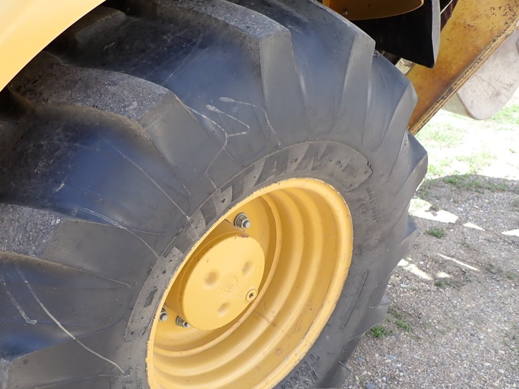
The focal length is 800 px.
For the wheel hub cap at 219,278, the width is 26 cm.
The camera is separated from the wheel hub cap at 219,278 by 199 cm.
